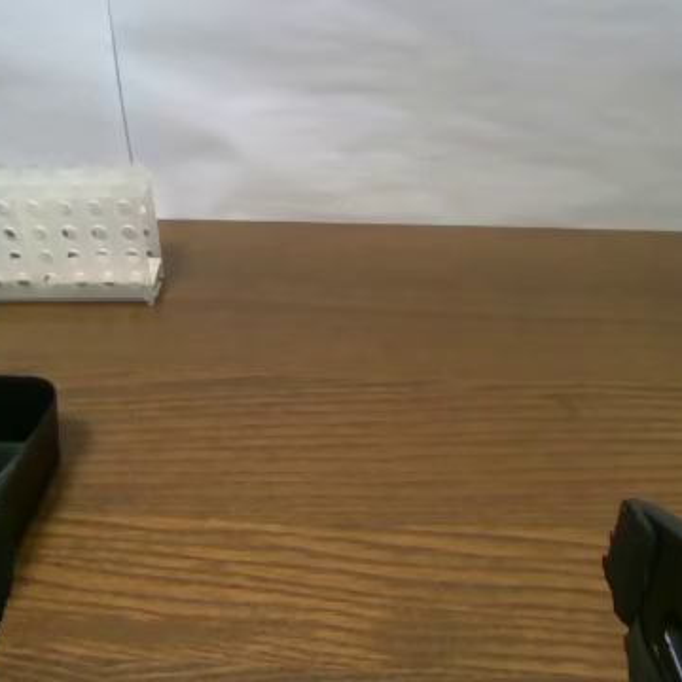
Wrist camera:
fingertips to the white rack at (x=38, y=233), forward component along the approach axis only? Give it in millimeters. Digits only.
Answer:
363
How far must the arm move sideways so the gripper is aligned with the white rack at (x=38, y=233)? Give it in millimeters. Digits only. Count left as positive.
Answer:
+204
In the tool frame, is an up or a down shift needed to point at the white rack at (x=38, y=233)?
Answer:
down
